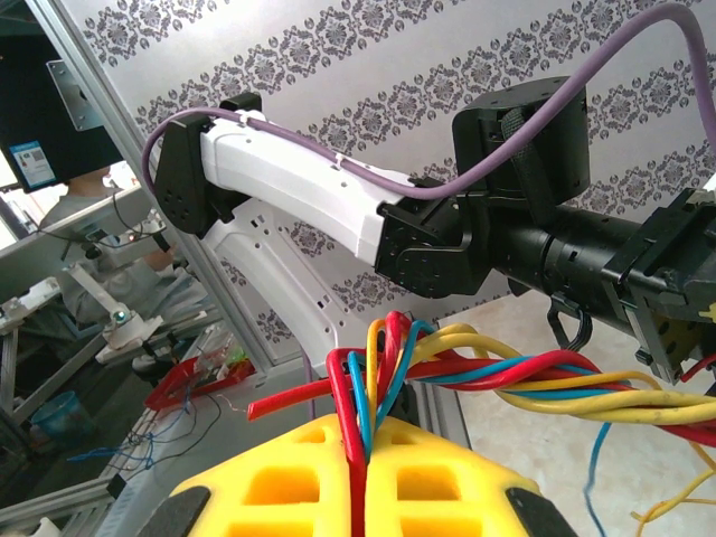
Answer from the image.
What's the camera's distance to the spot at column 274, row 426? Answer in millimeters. 676 millimeters
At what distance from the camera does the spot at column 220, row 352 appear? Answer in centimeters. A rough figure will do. 95 centimeters
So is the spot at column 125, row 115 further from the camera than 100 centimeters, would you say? No
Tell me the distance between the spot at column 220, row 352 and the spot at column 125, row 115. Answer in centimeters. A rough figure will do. 50 centimeters
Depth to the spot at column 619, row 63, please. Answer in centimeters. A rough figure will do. 64 centimeters
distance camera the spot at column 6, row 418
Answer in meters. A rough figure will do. 2.78 meters
